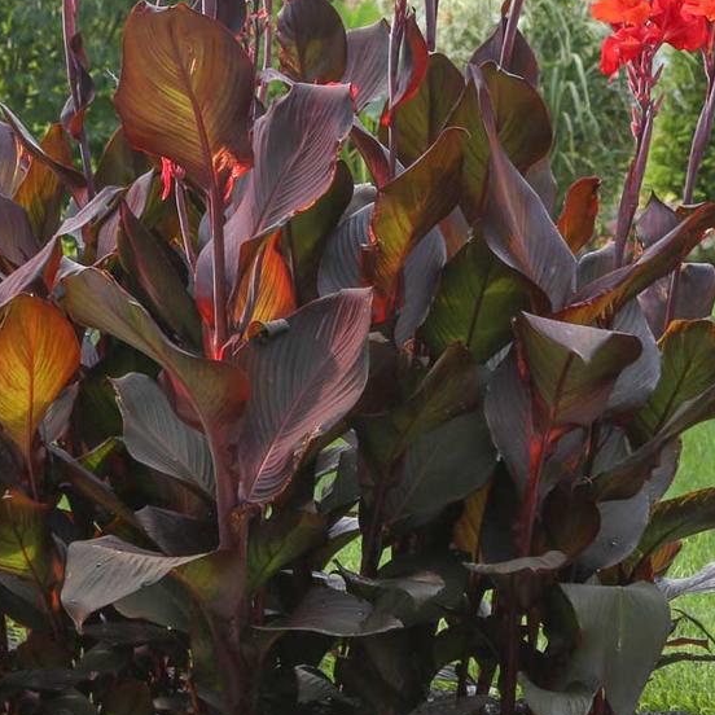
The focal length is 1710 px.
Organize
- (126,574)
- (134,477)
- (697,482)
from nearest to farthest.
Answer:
(126,574)
(134,477)
(697,482)

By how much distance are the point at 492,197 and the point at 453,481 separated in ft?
1.57

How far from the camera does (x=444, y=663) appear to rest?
3000 mm

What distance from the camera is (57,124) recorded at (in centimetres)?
326

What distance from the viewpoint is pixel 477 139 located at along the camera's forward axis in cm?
278

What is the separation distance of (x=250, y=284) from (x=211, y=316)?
8cm

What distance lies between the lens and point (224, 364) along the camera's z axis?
8.27ft

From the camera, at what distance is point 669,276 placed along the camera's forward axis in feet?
10.2

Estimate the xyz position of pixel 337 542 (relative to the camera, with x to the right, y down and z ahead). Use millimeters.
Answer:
(-35, 319, 2979)

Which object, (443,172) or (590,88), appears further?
(590,88)

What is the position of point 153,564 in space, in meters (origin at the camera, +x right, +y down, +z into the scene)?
(-0.31, 0.31, 2.57)

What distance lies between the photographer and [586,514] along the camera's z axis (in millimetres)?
2791

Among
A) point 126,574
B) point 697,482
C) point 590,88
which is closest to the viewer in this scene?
point 126,574

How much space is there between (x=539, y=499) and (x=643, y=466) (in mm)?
180

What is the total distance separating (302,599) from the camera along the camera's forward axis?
2.88 m

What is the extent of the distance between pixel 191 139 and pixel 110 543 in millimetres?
637

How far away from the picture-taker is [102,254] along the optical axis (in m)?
2.97

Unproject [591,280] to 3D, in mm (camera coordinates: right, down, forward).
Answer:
(413, -137, 3051)

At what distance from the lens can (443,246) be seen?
9.45 ft

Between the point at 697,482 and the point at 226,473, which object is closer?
the point at 226,473

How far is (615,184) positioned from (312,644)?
793 cm

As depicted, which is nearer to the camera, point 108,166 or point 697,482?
point 108,166

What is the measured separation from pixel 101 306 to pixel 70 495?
55 cm
